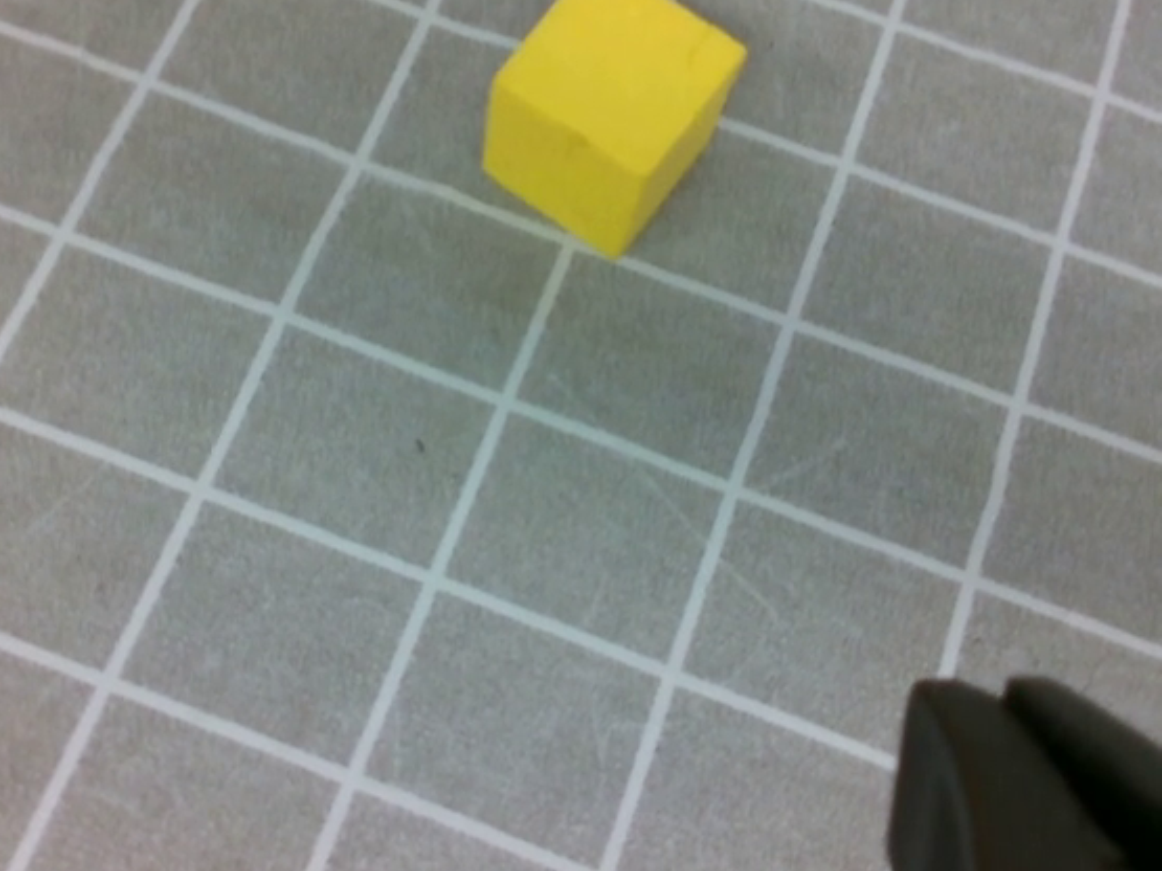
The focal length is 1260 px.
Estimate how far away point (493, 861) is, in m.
0.229
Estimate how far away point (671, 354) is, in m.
0.261
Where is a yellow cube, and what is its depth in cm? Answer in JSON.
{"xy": [614, 103], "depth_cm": 23.8}
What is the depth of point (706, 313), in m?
0.265
